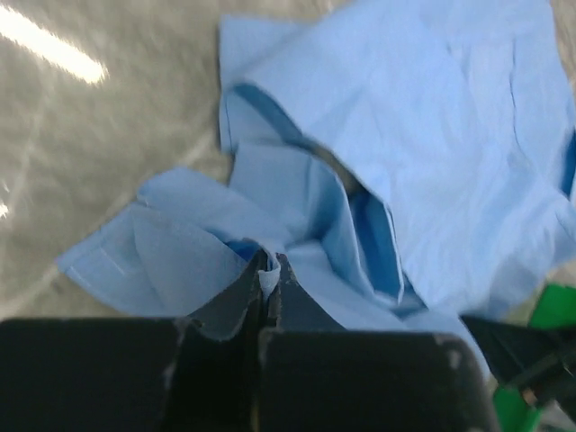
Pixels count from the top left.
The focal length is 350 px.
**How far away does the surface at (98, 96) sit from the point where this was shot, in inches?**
Looking through the camera, the surface at (98, 96) is about 7.1 inches away.

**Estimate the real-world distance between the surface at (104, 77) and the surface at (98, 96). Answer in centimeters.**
From the surface at (104, 77) to the surface at (98, 96) it is 1.0 centimeters.

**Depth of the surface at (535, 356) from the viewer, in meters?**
In this image, the depth of the surface at (535, 356) is roughly 0.317 meters.

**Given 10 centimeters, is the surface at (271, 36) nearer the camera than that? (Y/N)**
N

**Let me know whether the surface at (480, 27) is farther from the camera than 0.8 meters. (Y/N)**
N

